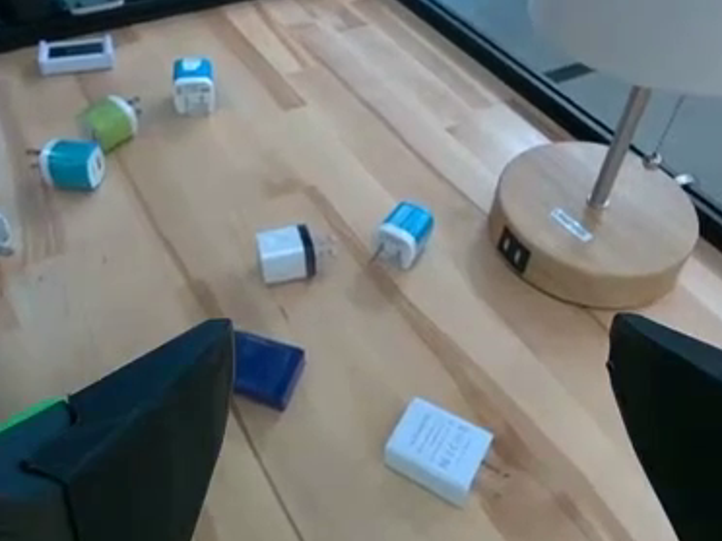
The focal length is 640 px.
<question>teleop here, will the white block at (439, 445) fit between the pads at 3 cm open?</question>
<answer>No.</answer>
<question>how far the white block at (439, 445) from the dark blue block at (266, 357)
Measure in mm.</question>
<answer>Around 107 mm.</answer>
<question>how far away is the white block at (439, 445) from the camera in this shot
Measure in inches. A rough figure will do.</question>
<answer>Around 13 in.</answer>
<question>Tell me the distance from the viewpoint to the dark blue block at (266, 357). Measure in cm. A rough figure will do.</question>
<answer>Around 36 cm.</answer>
